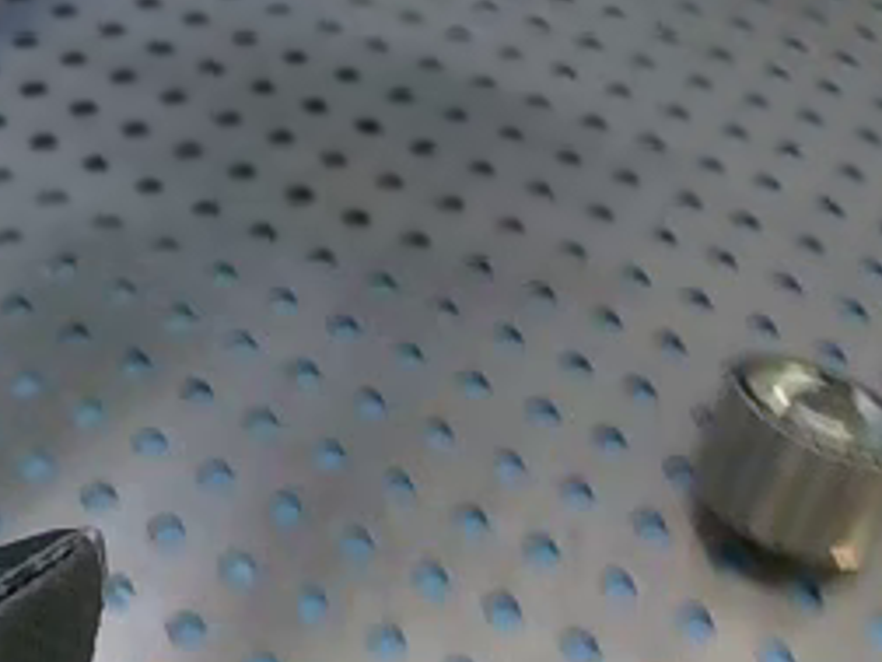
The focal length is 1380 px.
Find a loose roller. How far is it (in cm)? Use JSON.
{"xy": [806, 460], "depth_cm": 24.2}
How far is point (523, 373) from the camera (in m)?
0.278
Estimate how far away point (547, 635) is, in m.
0.235
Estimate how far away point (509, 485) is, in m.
0.258
